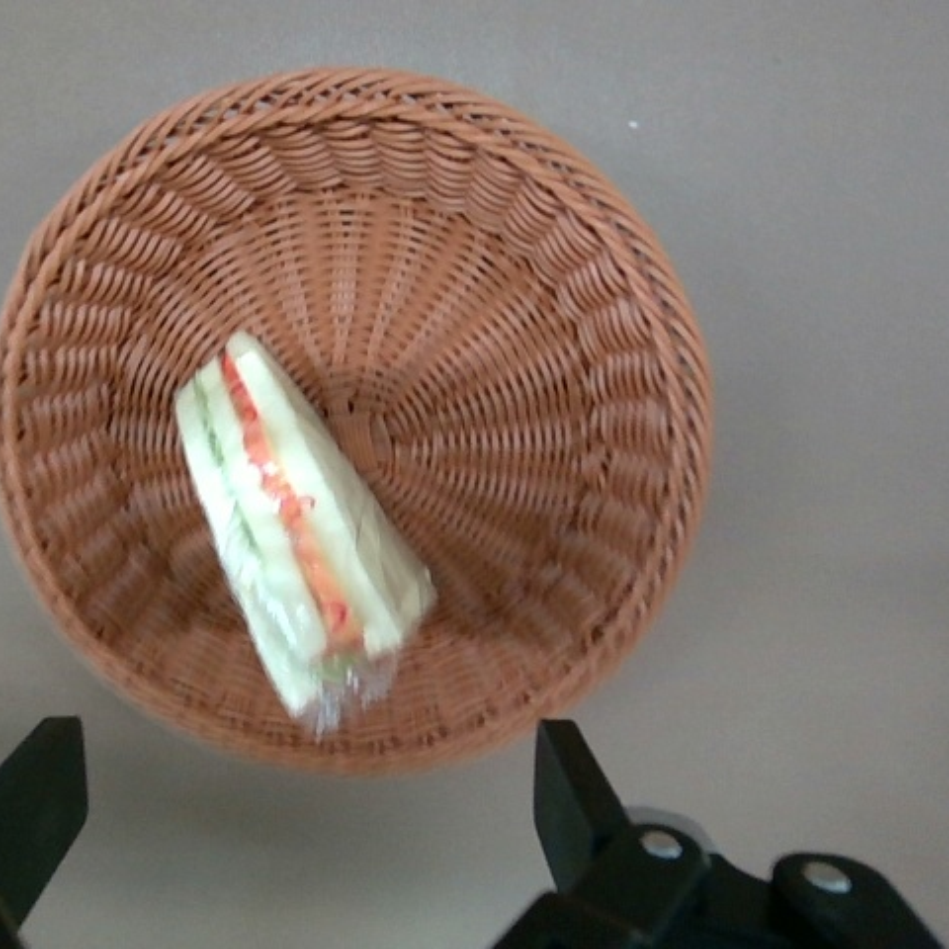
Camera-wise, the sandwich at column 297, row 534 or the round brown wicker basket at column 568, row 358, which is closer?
The sandwich
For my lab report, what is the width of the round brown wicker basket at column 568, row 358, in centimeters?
29.0 centimeters
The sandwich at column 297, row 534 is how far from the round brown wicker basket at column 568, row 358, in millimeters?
148 millimeters
